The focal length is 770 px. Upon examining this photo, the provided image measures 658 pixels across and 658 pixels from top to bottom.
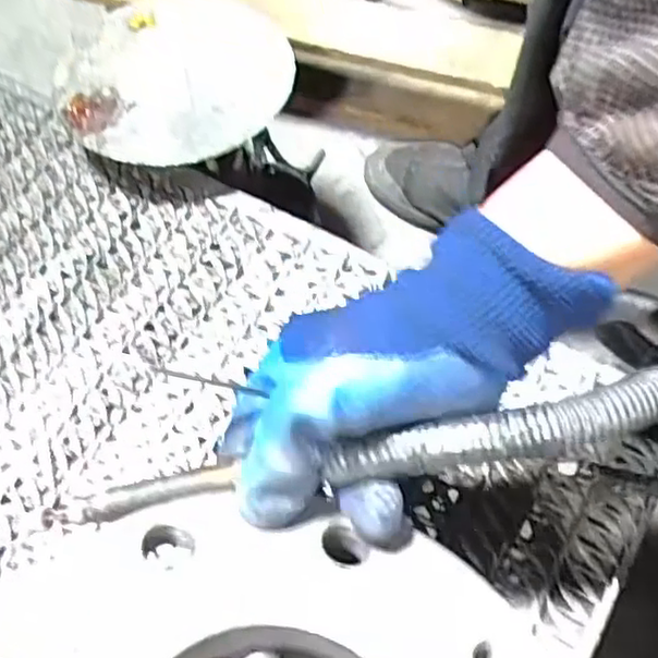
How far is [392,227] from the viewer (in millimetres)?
763

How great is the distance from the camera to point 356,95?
816 millimetres

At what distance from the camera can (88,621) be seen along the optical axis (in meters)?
0.363

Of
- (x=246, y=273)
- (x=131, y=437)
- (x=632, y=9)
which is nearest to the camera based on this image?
(x=632, y=9)

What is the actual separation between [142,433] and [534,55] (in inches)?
12.05

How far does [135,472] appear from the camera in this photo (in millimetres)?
444

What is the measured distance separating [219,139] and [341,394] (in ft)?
0.951

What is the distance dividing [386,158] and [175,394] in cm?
37.0

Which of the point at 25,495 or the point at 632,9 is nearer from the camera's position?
the point at 632,9

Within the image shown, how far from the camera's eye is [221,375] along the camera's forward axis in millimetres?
473

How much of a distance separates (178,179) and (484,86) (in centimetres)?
31.0

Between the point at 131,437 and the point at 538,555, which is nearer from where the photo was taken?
the point at 538,555

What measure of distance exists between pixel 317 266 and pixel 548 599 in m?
0.241

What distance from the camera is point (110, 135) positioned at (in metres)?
0.505

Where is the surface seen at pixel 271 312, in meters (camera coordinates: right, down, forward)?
(-0.036, -0.011, 0.490)

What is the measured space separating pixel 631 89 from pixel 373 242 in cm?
52.3

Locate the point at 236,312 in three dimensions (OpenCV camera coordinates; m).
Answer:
(-0.059, -0.011, 0.492)

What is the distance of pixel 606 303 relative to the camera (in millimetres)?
271

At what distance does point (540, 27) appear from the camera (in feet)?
1.277

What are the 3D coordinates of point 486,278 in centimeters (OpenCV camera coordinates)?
(5.5, -1.8, 26.7)

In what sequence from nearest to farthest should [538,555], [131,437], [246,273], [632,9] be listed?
[632,9] < [538,555] < [131,437] < [246,273]

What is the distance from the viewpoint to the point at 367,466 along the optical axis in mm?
299

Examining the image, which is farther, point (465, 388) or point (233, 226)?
point (233, 226)
